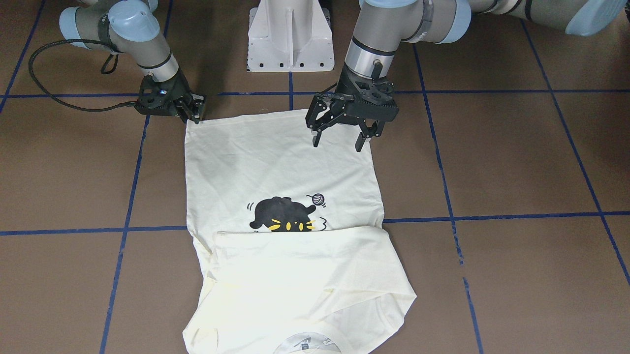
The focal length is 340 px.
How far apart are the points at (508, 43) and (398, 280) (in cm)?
89.6
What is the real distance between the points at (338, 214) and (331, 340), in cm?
28.6
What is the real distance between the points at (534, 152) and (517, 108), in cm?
15.0
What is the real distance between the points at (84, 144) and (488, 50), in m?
1.244
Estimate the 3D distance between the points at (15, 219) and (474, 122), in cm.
121.8
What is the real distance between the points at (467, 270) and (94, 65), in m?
1.173
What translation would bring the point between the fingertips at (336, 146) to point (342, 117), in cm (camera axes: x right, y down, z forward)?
0.7, -4.6, -7.2
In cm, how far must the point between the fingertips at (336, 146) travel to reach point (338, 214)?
21.9
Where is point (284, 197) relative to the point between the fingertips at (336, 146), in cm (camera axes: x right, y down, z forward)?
-12.1, 11.3, 16.4
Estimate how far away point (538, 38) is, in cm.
113.8
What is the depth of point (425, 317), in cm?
75.7
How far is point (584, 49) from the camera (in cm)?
113.2
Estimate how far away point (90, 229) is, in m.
0.807
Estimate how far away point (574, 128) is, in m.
1.001
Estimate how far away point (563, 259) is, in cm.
82.6
